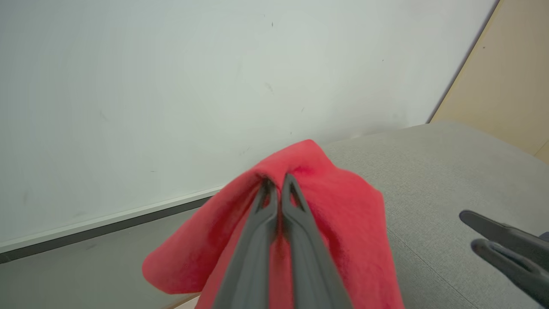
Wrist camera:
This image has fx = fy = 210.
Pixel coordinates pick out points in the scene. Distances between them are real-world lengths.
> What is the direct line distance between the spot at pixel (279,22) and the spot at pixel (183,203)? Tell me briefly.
Somewhere around 63.4 cm.
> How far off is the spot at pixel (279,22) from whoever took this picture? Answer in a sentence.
It's roughly 56.1 cm from the lens.
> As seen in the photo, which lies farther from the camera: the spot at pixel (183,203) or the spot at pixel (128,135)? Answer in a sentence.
The spot at pixel (183,203) is further away.
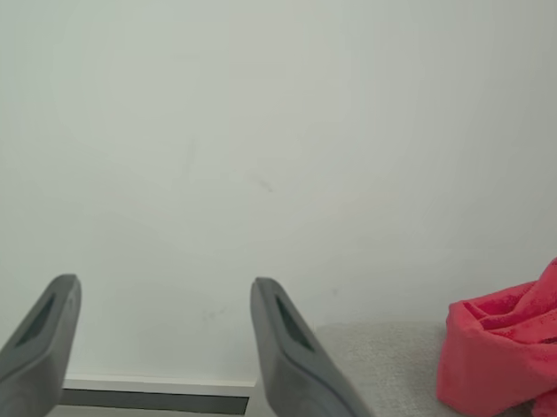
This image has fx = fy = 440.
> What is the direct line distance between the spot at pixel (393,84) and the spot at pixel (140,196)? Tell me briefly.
Somewhere around 38.2 cm.
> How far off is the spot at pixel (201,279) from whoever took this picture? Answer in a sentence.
It's roughly 69.2 cm from the lens.
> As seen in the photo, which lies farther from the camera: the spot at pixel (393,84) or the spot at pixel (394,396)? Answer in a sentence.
The spot at pixel (393,84) is further away.
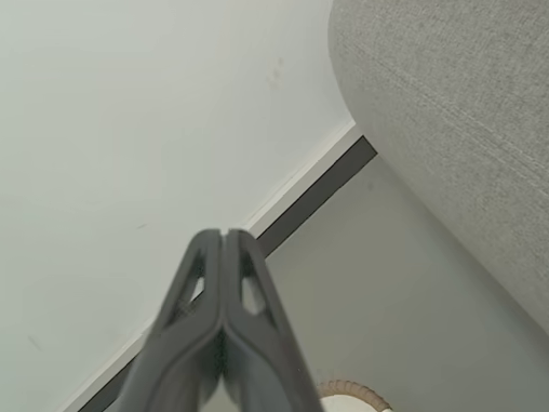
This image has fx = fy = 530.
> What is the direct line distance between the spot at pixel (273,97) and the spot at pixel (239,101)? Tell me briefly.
Somewhere around 4.8 cm.
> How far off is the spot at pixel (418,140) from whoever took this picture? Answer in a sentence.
It's roughly 31.5 cm from the lens.
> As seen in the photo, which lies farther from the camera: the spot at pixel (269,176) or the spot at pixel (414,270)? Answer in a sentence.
The spot at pixel (269,176) is further away.
